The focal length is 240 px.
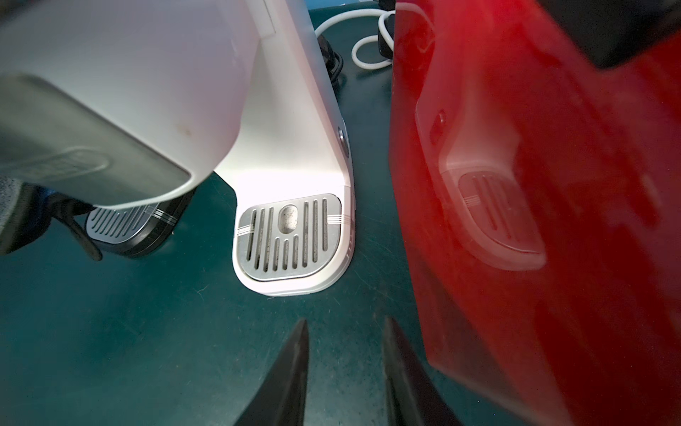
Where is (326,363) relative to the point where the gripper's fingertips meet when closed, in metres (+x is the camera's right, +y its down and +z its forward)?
(-0.011, 0.065, 0.095)

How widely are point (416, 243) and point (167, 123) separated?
0.195 meters

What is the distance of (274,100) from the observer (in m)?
0.162

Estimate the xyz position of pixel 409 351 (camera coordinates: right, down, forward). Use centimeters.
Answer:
(2.4, 4.6, 8.2)

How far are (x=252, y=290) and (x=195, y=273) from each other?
0.231ft

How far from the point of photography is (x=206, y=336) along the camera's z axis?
220 mm

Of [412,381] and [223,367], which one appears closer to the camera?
[412,381]

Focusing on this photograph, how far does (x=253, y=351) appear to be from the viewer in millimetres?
205

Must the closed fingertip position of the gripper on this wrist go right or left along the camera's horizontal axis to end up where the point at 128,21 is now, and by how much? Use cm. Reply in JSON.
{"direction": "left", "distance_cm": 5.9}

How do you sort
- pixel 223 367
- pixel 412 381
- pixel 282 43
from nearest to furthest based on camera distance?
pixel 412 381 < pixel 282 43 < pixel 223 367

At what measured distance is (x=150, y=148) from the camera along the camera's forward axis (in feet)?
0.224

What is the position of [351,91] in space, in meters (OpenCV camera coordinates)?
(0.017, -0.146, 0.322)

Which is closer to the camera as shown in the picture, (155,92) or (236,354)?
(155,92)

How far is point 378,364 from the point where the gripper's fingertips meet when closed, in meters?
0.110

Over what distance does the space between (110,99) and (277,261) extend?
0.173 meters

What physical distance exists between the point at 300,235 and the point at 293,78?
0.399 feet

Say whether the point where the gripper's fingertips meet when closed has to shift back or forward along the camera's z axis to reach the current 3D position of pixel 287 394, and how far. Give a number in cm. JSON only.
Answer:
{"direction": "back", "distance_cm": 2.7}

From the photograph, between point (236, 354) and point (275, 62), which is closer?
point (275, 62)

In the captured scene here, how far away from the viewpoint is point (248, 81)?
0.111 metres

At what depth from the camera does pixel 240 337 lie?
212mm

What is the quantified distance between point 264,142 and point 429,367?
203 mm

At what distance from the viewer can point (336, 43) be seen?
0.377 meters

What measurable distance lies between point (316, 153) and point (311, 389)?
0.176 metres

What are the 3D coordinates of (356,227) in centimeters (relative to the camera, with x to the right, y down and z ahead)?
(1.8, 1.8, 23.5)

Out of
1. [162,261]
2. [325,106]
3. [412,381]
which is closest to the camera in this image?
[412,381]

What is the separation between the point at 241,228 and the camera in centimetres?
23.7

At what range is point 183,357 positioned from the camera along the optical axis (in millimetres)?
215
